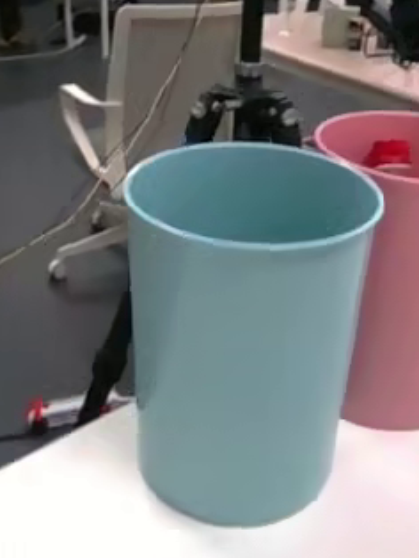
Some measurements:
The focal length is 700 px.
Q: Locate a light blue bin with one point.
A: (x=251, y=342)
